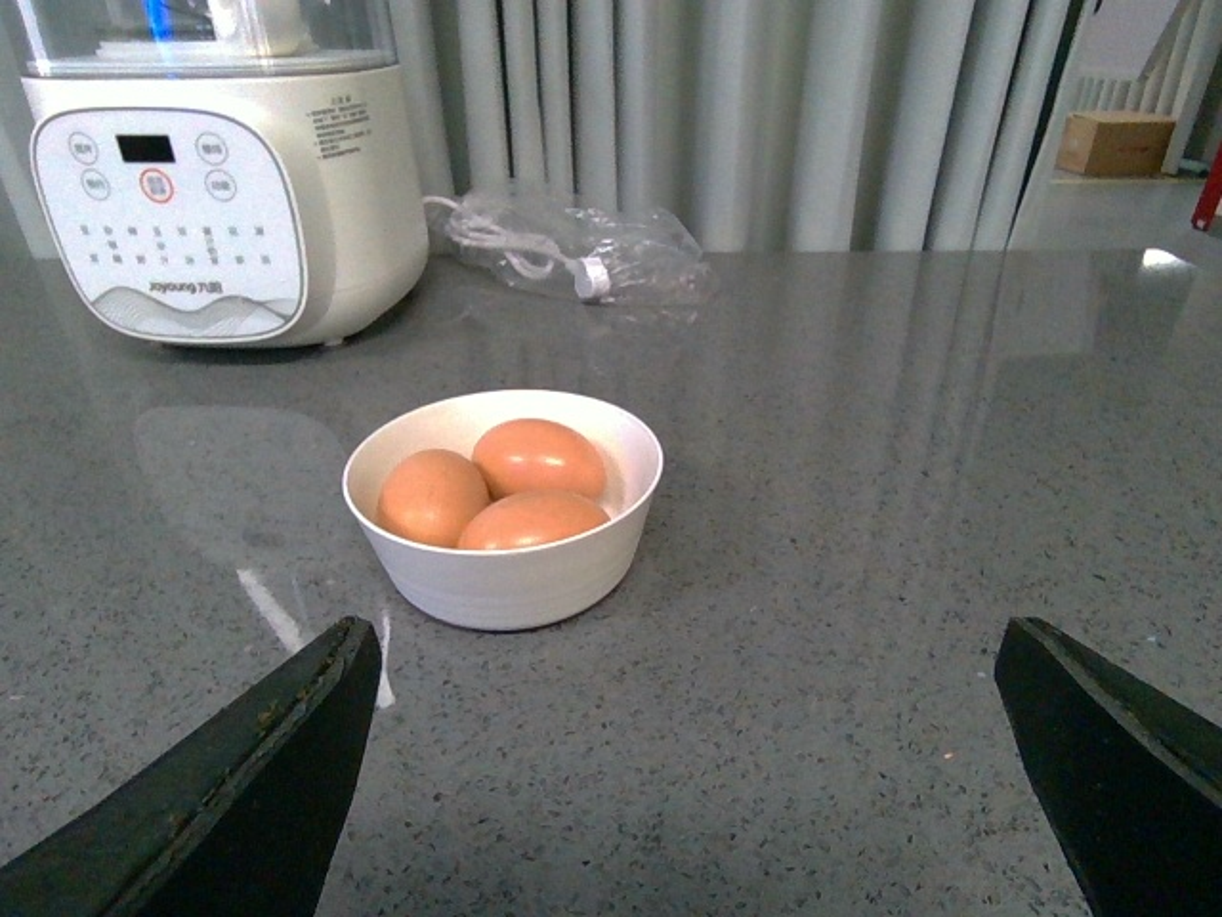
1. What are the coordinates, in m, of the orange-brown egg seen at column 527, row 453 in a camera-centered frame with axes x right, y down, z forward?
(-0.034, -0.006, 0.302)
